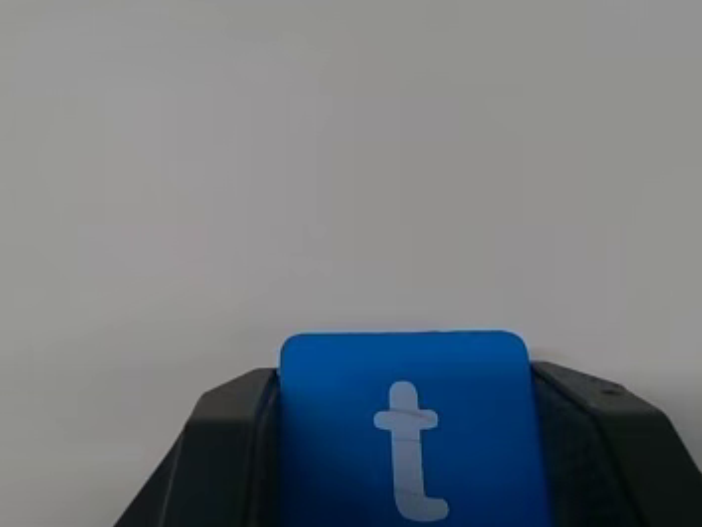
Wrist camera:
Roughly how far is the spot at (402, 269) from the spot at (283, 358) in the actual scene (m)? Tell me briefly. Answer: 0.030 m or so.
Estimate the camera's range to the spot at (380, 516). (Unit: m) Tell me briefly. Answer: About 0.085 m from the camera.
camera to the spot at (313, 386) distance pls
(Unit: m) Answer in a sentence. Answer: It's roughly 0.093 m from the lens.
